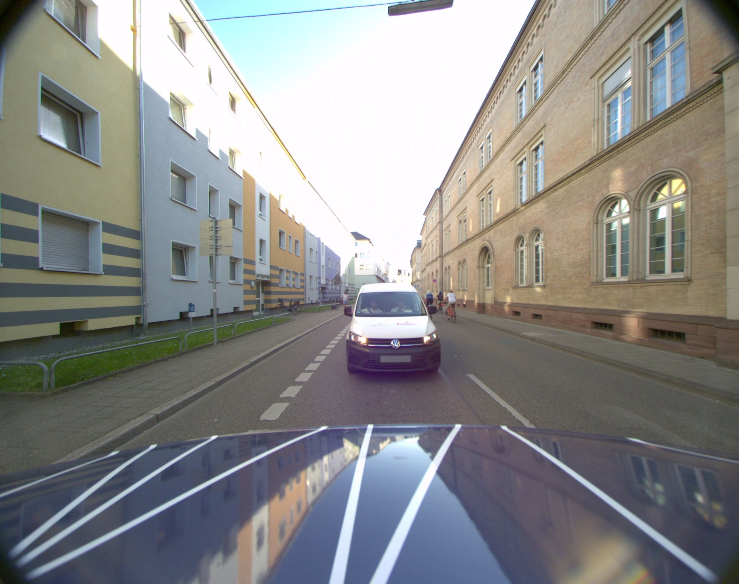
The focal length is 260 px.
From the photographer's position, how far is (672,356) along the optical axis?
6.20 m

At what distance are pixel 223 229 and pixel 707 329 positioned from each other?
37.9ft

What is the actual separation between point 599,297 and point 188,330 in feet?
45.7

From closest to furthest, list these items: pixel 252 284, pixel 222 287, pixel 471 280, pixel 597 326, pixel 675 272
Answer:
pixel 675 272, pixel 597 326, pixel 222 287, pixel 252 284, pixel 471 280

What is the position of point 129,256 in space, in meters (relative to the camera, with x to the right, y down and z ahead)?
(-6.95, -1.11, 7.49)

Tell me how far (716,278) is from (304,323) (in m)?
13.6

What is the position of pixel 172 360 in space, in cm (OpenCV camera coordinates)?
(-462, 153, 604)

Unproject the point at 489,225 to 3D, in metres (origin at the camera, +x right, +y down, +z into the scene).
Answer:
(8.11, -4.76, 17.81)

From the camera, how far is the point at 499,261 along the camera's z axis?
15811mm

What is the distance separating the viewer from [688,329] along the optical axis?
592 centimetres

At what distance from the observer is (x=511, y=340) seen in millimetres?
9584

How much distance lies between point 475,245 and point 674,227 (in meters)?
13.7

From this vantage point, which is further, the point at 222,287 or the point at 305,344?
the point at 222,287

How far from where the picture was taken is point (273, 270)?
17.1 meters

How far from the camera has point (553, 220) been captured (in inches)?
425

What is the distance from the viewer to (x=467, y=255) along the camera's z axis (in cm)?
2210

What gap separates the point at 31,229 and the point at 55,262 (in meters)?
0.92

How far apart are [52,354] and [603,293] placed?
1484 centimetres

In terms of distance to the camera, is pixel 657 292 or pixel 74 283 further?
pixel 657 292

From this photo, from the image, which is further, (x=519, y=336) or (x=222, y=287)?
(x=222, y=287)

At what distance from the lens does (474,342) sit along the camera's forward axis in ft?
29.2

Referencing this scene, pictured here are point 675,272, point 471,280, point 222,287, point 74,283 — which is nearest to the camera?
point 74,283

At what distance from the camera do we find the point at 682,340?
6229 millimetres
